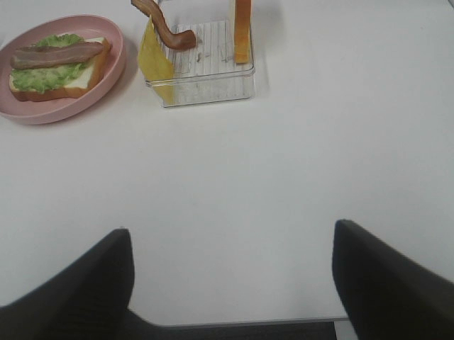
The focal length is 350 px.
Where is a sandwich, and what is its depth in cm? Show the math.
Pixel: (62, 66)
Edges: (12, 67), (104, 67)
Size in the image = 104 - 12 = 92 px
Real size: about 12.1 cm
Depth = focal length * real size / size in the image = 350 * 12.1 / 92 = 46.0 cm
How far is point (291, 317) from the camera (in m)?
0.293
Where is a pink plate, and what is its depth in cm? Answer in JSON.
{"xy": [89, 26], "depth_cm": 55.3}
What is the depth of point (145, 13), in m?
0.436
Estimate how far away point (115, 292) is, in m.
0.103
